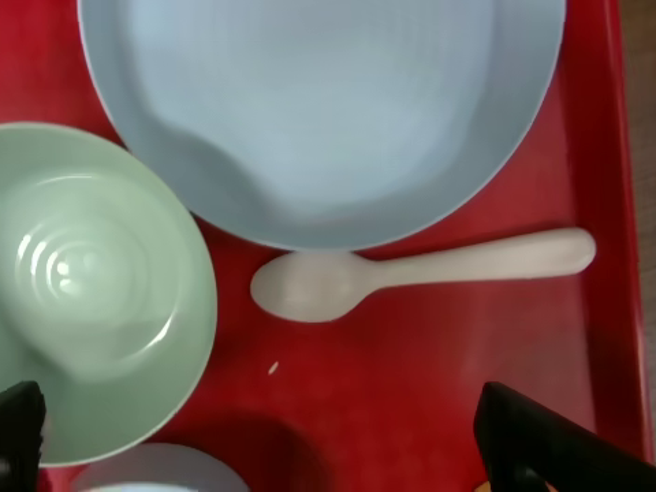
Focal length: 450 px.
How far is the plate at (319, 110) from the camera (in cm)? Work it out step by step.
True size ≈ 16.4 cm
Edges: (115, 125), (530, 125)
Apparent size = 530 - 115 = 415 px
Distance from the camera = focal length * true size / apparent size = 450 * 16.4 / 415 = 17.8 cm
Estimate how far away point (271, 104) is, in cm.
18.9
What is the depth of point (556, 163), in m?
0.203
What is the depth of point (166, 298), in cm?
19.5
